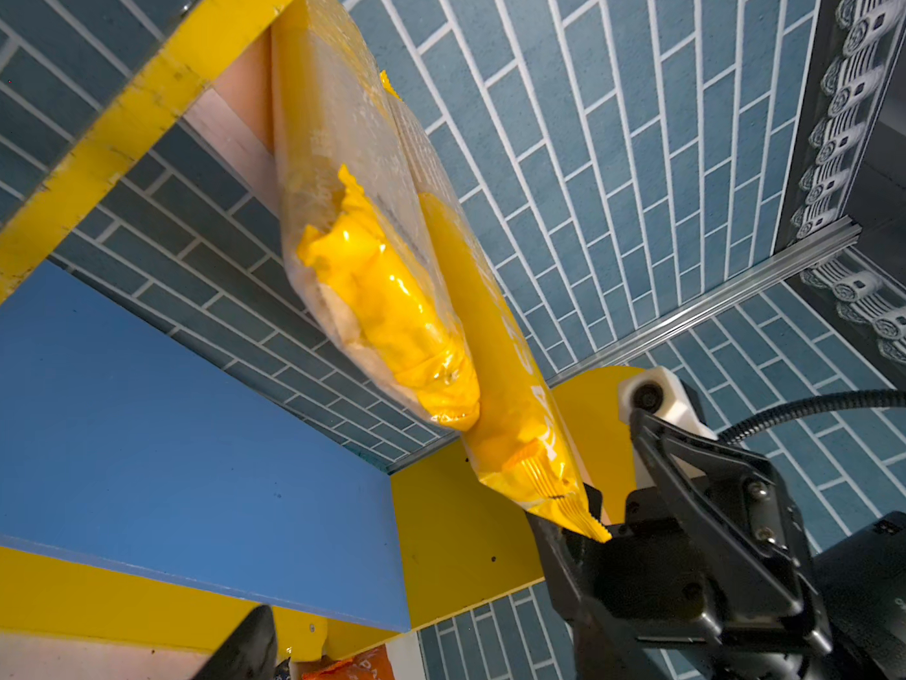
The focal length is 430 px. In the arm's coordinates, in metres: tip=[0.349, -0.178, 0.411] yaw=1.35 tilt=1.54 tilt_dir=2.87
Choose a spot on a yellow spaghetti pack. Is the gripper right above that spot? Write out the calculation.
Yellow spaghetti pack: pixel (359, 255)
Spot straight below the gripper: below the image
Gap right in the image ≈ -0.059 m
Gap up in the image ≈ 0.043 m
Image right, in the arm's axes = (cos(yaw), sin(yaw)) = (cos(1.35), sin(1.35)) = (0.219, 0.976)
Image up, in the arm's axes = (-sin(yaw), cos(yaw)) = (-0.976, 0.219)
Move = gap right * image right + gap up * image up = -0.059 * (0.219, 0.976) + 0.043 * (-0.976, 0.219) = (-0.055, -0.048) m
Target = tip + move = (0.349, -0.178) + (-0.055, -0.048) = (0.294, -0.226) m
Distance to move = sqrt((-0.055)^2 + (-0.048)^2) = 0.073 m
Lined up (within 0.02 m)? 0.073 >= 0.02, so no
